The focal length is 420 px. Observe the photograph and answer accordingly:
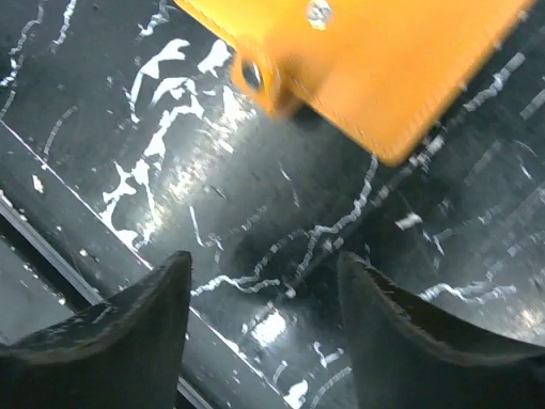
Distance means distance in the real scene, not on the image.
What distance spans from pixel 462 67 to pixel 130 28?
0.428 feet

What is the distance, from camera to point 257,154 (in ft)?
0.552

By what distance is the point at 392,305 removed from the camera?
9.4 centimetres

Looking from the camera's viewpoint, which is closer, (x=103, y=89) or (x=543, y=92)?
(x=543, y=92)

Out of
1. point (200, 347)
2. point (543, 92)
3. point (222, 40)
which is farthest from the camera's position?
point (200, 347)

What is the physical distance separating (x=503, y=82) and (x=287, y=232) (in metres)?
0.095

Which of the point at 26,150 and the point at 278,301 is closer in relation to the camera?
the point at 278,301

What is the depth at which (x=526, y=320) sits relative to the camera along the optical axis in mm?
152

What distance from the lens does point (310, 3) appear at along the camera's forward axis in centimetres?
14.3

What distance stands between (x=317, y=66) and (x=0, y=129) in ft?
0.502

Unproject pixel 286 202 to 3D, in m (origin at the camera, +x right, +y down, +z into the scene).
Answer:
(0.006, -0.001, 0.168)

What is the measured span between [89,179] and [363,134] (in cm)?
12.2

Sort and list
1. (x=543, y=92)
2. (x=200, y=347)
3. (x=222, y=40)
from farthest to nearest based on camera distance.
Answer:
(x=200, y=347) > (x=222, y=40) > (x=543, y=92)

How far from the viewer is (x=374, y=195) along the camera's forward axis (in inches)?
6.29

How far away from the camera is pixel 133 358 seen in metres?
0.084

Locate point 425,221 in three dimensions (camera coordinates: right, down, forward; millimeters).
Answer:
(57, 6, 156)

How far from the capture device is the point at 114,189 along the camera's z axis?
7.26 inches

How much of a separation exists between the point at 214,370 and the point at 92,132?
11.9 centimetres

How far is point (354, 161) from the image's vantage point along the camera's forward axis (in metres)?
0.160

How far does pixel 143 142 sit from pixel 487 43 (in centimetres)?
13.4

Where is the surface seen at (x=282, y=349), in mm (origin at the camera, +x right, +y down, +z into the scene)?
(4, 61, 174)

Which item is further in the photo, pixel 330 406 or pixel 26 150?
pixel 26 150

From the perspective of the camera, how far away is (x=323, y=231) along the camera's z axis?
0.165 meters
